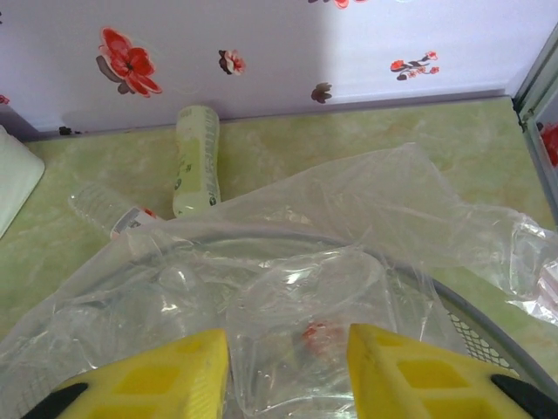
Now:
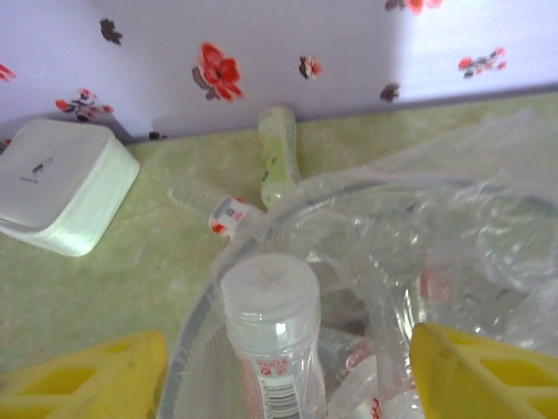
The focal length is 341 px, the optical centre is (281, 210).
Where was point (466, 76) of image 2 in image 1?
[399, 79]
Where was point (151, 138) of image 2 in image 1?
[61, 133]
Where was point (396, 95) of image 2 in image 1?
[328, 97]
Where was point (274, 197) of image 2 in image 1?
[185, 209]
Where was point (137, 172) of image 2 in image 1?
[40, 174]
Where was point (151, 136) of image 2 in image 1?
[61, 131]
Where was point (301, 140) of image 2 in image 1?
[225, 142]
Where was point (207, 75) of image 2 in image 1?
[115, 66]
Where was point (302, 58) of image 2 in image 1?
[221, 51]
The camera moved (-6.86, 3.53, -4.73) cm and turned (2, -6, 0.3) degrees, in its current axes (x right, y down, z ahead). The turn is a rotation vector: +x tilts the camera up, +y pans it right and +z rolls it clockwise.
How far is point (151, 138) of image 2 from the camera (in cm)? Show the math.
In image 1: (61, 133)
Lens distortion: small
With the camera's turn undone = (61, 133) rotated by (-2, 6, -0.3) degrees = (109, 151)
Disparity in x = 109 - 151 = -42 px
Pixels from centre = 109 - 281 = -172 px
Depth = (focal length · move right - pixels from centre · move ahead) / disparity = (341 · (-6.86) - (-172) · (-4.73)) / (-42) = (-2339.26 - 813.56) / (-42) = -3152.82 / (-42) = 75.1 cm
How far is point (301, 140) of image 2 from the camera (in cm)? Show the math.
In image 1: (225, 142)
Lens distortion: small
With the camera's turn undone = (225, 142) rotated by (-2, 6, -0.3) degrees = (261, 155)
Disparity in x = 261 - 301 = -40 px
Pixels from centre = 261 - 281 = -20 px
Depth = (focal length · move right - pixels from centre · move ahead) / disparity = (341 · (-6.86) - (-20) · (-4.73)) / (-40) = (-2339.26 - 94.6) / (-40) = -2433.86 / (-40) = 60.8 cm
